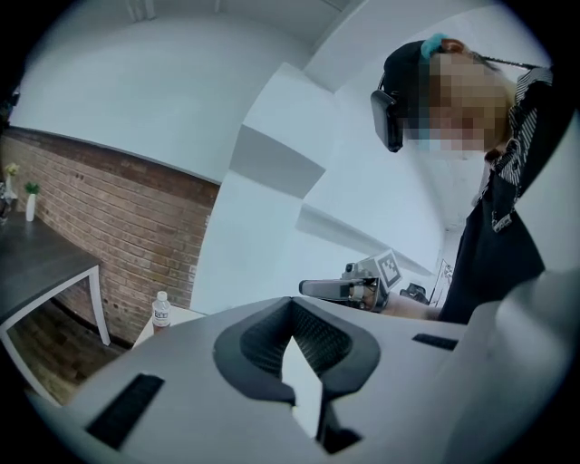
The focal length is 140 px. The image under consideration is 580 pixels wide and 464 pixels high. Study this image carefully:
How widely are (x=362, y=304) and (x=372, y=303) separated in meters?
0.02

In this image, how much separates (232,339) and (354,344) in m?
0.06

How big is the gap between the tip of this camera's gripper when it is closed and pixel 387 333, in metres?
0.07

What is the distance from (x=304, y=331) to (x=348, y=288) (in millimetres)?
152

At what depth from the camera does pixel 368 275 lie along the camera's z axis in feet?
0.78

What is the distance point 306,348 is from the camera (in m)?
0.08

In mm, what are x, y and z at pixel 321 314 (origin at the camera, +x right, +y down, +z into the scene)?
(17, 51, 77)

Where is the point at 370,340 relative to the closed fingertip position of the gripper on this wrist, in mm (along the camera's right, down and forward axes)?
(26, -6, -64)

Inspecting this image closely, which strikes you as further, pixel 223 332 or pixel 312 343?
pixel 312 343

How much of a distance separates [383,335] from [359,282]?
0.20 m

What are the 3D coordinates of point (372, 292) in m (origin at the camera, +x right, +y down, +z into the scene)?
(0.143, 0.108, 0.216)

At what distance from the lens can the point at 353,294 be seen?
0.21 metres

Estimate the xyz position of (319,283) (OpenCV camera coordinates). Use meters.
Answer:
(0.042, 0.083, 0.215)

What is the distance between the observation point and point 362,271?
25.1 centimetres

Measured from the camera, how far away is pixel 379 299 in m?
0.21

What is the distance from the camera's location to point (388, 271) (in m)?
0.23

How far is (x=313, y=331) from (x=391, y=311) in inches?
10.08

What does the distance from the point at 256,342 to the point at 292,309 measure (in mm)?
40

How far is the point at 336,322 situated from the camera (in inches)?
2.58

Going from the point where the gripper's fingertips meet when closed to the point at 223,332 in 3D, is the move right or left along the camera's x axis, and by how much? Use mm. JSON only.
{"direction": "left", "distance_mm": 42}

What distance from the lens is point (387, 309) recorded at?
222 millimetres

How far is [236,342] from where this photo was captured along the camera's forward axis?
50mm

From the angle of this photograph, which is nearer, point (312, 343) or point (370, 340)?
point (370, 340)
